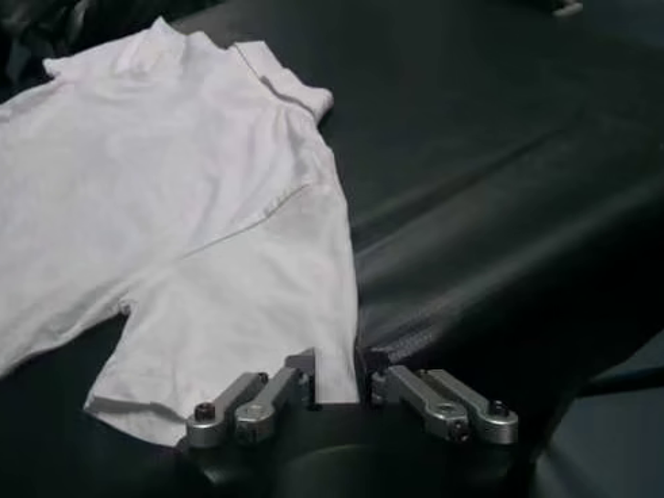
So how far away from us is the shirt at pixel (125, 203) in this picture? Roughly is fine. Answer: About 34 centimetres.
Which of pixel (33, 114) and pixel (630, 112) is at the front, depth-wise? Answer: Pixel (630, 112).
Check whether the distance from the camera to pixel (418, 260) exceeds 20 centimetres. Answer: Yep.
What is the true 3D distance from pixel (418, 260) to the shirt at pixel (125, 203)? Roughly is fine. Answer: About 23 centimetres.
I'm wondering how far pixel (281, 292) is from pixel (33, 114). Roughly is fine. Answer: About 37 centimetres.
Which one is closer to the lens, pixel (93, 417) or pixel (648, 163), in this image? Answer: Pixel (93, 417).
How far does pixel (281, 292) lie from the point of view of this shot? Roughly is fine. Answer: About 26 centimetres.
Distance from pixel (314, 278) to pixel (648, 163)? Roughly is fine. Answer: About 22 centimetres.
